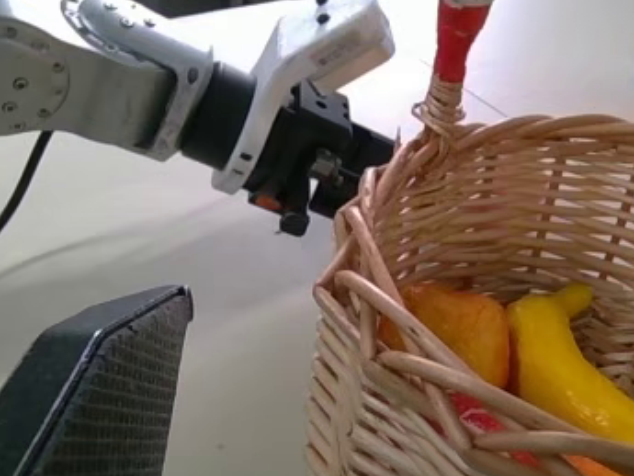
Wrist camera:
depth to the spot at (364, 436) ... 18.2 cm.
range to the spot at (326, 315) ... 20.2 cm.
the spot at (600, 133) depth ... 27.8 cm.
